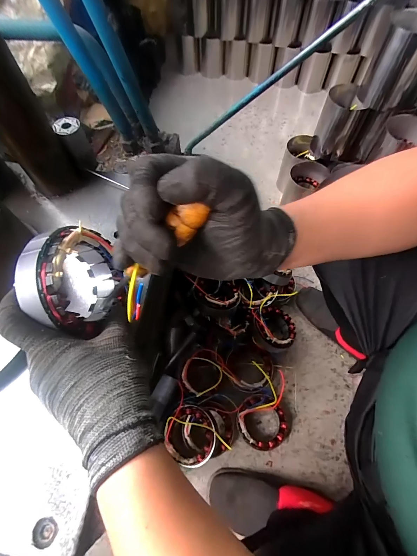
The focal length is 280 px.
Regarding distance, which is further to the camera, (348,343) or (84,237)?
(348,343)

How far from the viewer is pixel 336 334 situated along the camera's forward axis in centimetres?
70.9

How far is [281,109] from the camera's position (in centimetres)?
119.2

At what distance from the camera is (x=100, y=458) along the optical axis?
0.632 feet

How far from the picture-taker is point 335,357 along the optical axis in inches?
28.99

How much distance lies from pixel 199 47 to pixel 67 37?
1097 mm

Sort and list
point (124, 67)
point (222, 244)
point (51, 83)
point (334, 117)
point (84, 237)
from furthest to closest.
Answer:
point (334, 117), point (51, 83), point (124, 67), point (84, 237), point (222, 244)

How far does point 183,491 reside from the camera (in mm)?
196

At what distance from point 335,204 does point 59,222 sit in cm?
36.9

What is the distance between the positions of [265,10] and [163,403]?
1.47m

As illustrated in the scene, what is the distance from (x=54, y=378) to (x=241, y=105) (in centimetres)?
45.4

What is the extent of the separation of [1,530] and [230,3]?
5.177ft

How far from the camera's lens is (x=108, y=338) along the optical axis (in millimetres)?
243

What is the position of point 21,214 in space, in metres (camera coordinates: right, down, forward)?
(-0.274, -0.093, 0.405)

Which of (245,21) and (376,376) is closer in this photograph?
(376,376)

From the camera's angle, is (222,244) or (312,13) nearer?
(222,244)

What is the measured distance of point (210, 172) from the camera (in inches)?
6.99

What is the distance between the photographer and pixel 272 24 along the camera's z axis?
45.70 inches

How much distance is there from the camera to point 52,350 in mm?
224

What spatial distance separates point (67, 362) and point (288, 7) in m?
1.47

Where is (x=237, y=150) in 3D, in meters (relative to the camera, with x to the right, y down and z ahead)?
(0.115, -0.505, 1.092)

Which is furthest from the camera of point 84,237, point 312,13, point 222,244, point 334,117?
point 312,13

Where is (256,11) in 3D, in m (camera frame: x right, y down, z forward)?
(0.193, -1.075, 1.112)
